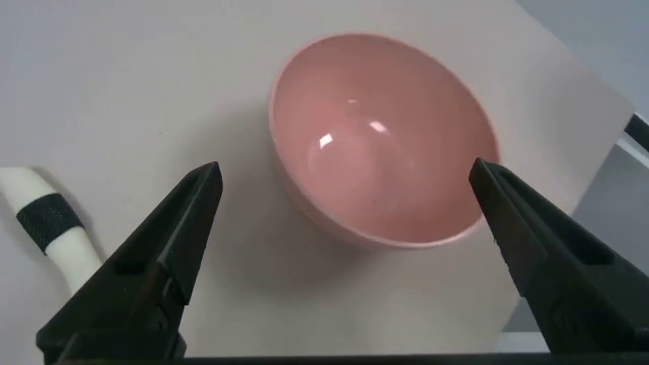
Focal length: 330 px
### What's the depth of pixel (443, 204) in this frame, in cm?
I'd say 22.4 centimetres.

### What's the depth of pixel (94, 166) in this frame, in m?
It's roughly 0.202 metres from the lens.

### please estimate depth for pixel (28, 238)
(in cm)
17.7 centimetres from the camera.

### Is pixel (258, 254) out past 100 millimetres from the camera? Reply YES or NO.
YES

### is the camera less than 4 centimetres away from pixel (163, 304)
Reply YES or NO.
NO

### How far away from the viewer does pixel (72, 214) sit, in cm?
I'd say 18.3 centimetres.

